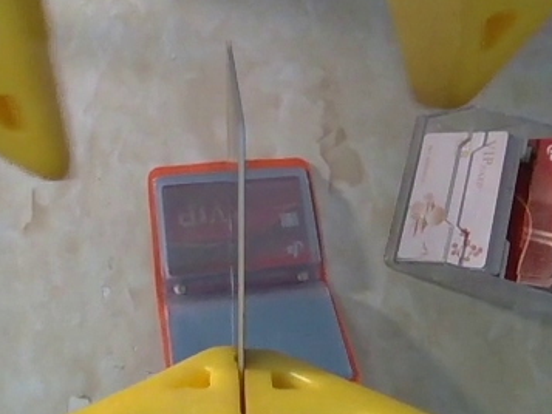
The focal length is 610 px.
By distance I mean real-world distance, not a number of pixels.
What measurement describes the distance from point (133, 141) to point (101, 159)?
0.90 inches

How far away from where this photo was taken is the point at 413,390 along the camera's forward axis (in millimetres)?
384

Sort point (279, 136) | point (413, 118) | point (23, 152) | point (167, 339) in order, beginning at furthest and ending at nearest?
point (413, 118) → point (279, 136) → point (167, 339) → point (23, 152)

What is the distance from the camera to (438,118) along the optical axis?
0.417 meters

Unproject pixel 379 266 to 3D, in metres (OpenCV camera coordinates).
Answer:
(0.065, 0.037, 0.392)

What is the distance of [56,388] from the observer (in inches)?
13.20

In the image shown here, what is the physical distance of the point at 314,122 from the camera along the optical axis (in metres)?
0.399

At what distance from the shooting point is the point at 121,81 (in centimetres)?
37.3

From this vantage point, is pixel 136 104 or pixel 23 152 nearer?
pixel 23 152

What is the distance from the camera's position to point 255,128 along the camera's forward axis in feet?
1.274

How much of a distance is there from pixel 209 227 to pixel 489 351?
0.637 ft

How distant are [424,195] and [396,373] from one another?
0.360 ft

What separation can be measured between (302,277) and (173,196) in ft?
0.294

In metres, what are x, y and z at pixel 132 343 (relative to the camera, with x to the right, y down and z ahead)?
(-0.082, 0.077, 0.349)

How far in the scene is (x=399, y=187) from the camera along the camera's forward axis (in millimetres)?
405

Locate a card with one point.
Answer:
(237, 193)

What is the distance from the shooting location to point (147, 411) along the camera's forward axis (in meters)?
0.073

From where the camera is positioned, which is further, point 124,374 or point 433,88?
point 124,374
